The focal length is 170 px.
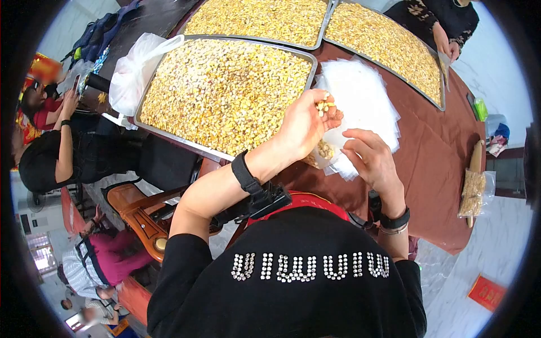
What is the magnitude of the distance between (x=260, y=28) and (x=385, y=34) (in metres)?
0.46

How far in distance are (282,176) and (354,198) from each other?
22.7 centimetres

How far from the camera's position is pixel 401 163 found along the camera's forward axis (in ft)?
1.54

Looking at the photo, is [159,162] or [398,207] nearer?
[398,207]

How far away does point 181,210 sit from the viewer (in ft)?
0.81

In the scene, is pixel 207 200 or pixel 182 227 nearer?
pixel 182 227

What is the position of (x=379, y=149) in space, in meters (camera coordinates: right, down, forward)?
(0.156, -0.025, 0.223)

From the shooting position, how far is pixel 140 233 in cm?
41.1

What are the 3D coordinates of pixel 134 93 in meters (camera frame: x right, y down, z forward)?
(-0.523, -0.272, 0.440)

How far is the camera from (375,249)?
0.17 metres

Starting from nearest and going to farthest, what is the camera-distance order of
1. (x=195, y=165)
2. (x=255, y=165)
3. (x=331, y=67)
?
(x=255, y=165) → (x=331, y=67) → (x=195, y=165)

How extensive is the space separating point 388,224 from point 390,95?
0.47 m

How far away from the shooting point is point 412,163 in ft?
1.51

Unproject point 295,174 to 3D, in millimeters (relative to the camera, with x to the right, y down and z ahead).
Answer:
(58, 22, 477)

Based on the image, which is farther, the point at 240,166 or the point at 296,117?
the point at 240,166

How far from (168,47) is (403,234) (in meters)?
0.85

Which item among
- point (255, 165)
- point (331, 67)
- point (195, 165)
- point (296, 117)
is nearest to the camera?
point (296, 117)

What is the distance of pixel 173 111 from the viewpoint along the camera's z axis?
0.43 m

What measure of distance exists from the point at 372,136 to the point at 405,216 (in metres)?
0.16

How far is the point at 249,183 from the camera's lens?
0.788ft

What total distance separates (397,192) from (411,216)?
1.317 feet

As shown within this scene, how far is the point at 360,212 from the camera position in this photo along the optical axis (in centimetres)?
47.1

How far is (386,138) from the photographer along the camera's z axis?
42.5 centimetres
